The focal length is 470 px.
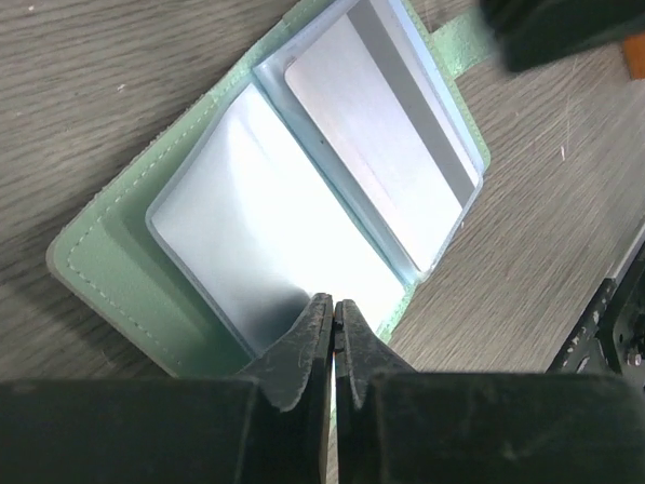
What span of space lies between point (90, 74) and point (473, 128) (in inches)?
5.93

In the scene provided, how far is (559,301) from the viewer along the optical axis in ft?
0.863

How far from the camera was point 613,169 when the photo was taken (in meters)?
0.319

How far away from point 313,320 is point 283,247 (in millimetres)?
27

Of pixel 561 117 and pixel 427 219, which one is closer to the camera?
pixel 427 219

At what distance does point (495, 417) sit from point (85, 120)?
11.4 cm

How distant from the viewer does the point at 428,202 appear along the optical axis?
0.568 feet

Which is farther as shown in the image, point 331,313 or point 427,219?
point 427,219

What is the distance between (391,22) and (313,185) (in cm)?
6.7

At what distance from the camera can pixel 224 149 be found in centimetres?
12.4

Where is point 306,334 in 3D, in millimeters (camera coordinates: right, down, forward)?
(-4, 22, 109)

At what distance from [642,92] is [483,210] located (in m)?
0.250

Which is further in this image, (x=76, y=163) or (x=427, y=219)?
(x=427, y=219)

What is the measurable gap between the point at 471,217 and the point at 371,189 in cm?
7.7

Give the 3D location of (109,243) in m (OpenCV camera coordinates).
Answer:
(-0.049, 0.000, 0.109)

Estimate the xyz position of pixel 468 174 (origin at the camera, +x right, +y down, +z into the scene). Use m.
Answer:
(0.059, -0.027, 0.187)

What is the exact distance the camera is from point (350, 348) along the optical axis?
3.86 inches

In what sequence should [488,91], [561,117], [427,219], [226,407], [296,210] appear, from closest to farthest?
[226,407] < [296,210] < [427,219] < [488,91] < [561,117]

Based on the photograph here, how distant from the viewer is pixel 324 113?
0.473 ft

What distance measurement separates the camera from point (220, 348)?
0.417ft

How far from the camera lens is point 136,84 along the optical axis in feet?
0.397

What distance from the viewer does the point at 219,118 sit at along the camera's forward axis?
125 mm

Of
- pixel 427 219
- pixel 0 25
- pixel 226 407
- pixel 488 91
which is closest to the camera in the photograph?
pixel 226 407
